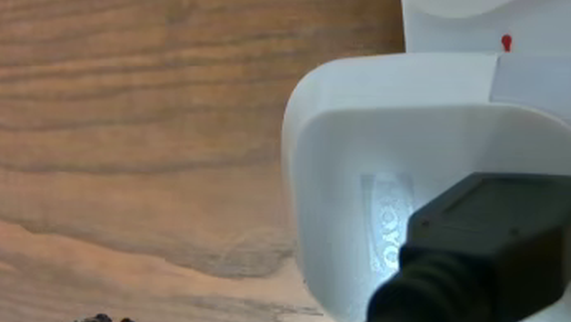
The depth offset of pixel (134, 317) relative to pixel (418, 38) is 0.113 m.
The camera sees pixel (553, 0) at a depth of 0.089 m.
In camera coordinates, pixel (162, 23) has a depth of 0.177 m.
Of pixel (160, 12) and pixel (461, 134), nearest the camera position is pixel (461, 134).
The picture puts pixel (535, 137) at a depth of 0.068 m.
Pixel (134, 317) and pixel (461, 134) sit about 0.179 m from each other.
